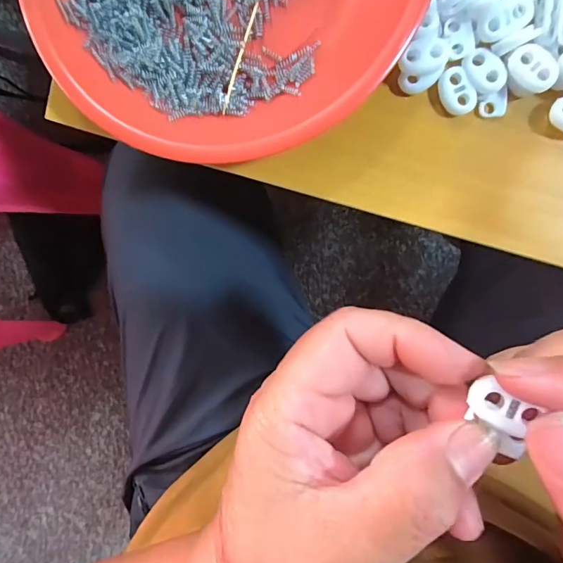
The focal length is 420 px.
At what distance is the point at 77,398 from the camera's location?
85.2 cm

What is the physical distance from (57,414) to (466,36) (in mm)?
942

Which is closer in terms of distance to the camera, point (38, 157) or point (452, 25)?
point (452, 25)

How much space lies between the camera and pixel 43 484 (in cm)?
87.1

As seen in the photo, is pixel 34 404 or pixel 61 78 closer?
pixel 61 78

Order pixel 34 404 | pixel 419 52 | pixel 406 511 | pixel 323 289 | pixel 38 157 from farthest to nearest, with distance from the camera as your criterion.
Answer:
pixel 34 404
pixel 323 289
pixel 38 157
pixel 419 52
pixel 406 511

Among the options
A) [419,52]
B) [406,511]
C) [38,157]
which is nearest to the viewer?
[406,511]

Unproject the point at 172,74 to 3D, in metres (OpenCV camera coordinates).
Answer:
(-0.055, -0.105, 0.210)

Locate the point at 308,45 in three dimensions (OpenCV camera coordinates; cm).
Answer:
(1.3, -11.8, 20.8)

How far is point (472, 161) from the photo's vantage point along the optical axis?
0.686ft

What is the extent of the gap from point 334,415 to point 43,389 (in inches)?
35.24

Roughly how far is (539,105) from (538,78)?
0.015m

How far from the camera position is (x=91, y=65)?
0.679 ft

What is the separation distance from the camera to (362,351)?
128 millimetres

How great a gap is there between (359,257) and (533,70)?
565 millimetres

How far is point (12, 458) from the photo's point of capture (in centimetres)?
87.3

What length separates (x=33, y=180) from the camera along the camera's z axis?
0.494 metres

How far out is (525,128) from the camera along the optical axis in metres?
0.204

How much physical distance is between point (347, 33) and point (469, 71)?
0.196ft

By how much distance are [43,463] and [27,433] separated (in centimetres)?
7.2

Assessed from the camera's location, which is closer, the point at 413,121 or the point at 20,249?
the point at 413,121

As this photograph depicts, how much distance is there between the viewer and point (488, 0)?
0.604ft

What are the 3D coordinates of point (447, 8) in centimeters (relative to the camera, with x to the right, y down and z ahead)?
(7.4, -12.3, 19.0)
